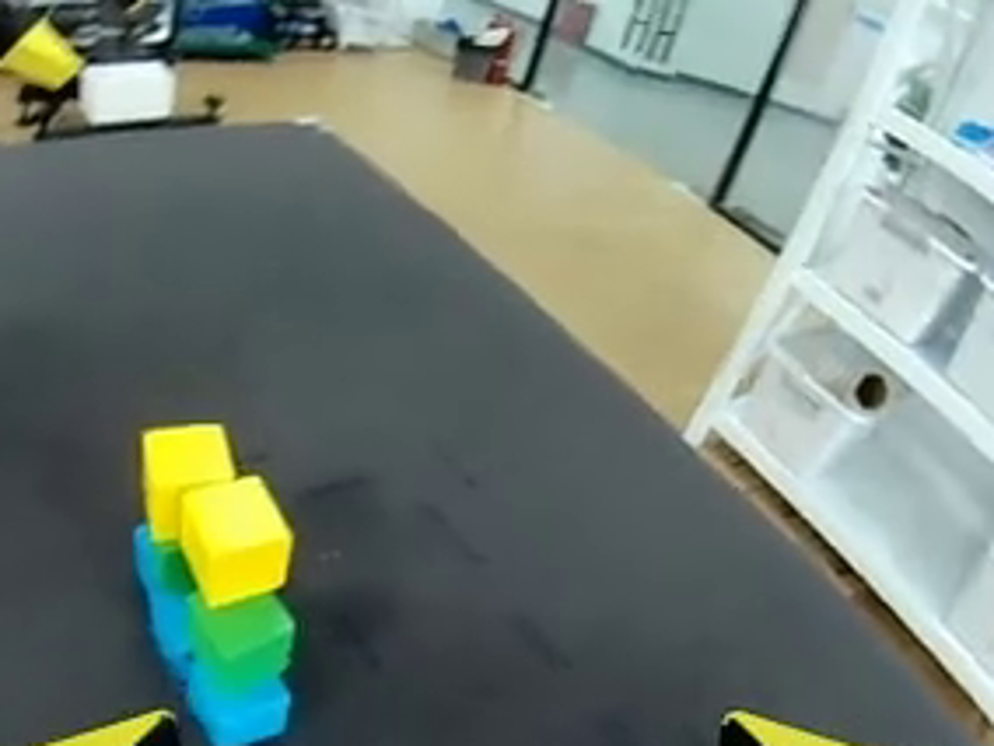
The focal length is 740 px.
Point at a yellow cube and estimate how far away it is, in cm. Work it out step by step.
Location: (232, 523)
Edges: (220, 485), (252, 592)
Size in pixels = √((252 - 220)² + (592 - 485)²) = 112 px
Physical size ≈ 3.9 cm
Distance from the camera = focal length · physical size / size in pixels = 740 · 3.9 / 112 = 25.8 cm
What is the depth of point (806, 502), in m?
1.573
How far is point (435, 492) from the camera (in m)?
0.410
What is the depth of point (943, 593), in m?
1.425
